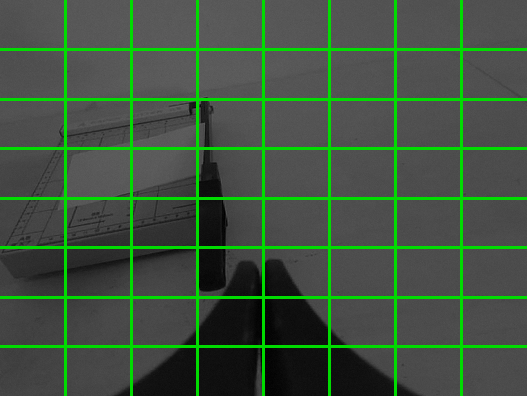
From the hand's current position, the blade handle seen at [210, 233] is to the left.
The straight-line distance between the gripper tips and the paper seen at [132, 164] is 35 cm.
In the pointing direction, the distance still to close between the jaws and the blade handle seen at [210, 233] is 15 cm.
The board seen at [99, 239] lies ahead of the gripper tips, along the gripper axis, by 21 cm.
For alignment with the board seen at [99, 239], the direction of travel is left.
